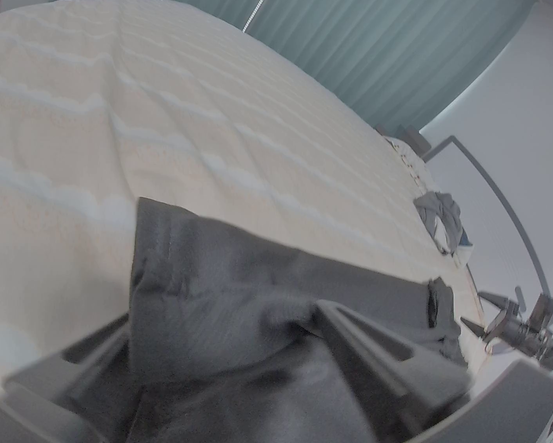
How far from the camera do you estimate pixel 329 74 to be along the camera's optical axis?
1263 mm

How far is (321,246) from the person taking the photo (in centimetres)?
18.8

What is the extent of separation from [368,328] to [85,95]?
0.23 meters

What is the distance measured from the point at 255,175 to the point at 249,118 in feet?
0.33

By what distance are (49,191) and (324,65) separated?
1.65 meters

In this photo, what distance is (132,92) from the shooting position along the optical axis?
12.8cm

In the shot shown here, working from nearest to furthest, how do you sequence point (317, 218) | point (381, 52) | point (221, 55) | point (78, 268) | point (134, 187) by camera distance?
point (78, 268), point (134, 187), point (317, 218), point (221, 55), point (381, 52)

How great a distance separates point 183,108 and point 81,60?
0.12m

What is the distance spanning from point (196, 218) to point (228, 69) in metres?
0.32

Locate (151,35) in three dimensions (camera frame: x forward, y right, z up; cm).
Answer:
(20.6, -18.6, 29.7)

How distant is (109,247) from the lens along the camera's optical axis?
2.93 inches

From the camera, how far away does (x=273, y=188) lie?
0.18 meters

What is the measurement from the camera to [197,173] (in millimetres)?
133

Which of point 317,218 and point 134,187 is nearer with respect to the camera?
point 134,187

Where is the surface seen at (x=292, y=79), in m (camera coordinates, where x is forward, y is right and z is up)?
(0.579, 0.069, 0.456)

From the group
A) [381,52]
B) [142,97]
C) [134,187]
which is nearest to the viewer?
[134,187]

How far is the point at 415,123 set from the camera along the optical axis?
5.339 ft

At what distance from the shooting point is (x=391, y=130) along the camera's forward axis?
5.591ft

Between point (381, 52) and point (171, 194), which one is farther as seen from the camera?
point (381, 52)

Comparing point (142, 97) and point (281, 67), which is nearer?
point (142, 97)

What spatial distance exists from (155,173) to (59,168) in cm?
5.8

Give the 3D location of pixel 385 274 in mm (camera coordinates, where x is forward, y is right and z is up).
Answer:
(247, 139, -67)

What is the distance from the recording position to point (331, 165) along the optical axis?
31.6 cm
